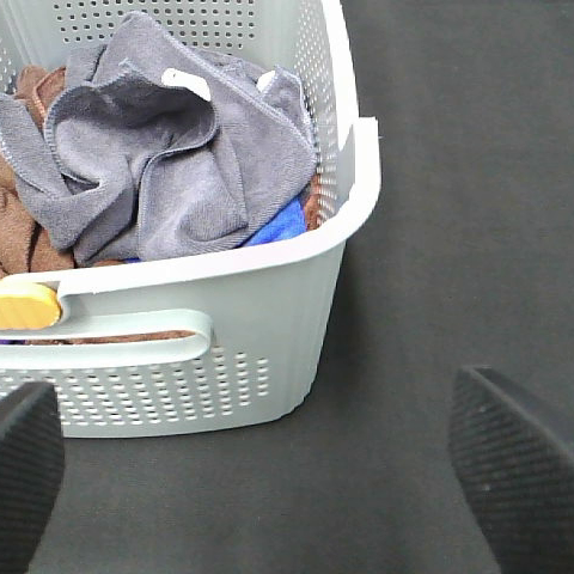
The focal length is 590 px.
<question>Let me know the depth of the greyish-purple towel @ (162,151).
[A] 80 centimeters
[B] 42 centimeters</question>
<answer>B</answer>
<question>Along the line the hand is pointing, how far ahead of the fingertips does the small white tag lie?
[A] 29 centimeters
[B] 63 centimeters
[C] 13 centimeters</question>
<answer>A</answer>
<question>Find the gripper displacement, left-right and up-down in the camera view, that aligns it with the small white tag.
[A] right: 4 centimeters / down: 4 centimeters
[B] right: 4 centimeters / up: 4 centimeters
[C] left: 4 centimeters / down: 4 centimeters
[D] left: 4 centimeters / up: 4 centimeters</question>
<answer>D</answer>
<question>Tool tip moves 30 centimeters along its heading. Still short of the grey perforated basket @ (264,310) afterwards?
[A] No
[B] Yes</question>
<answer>A</answer>
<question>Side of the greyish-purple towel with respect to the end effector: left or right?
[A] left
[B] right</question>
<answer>A</answer>
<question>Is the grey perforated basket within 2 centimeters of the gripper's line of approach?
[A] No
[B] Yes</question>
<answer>A</answer>
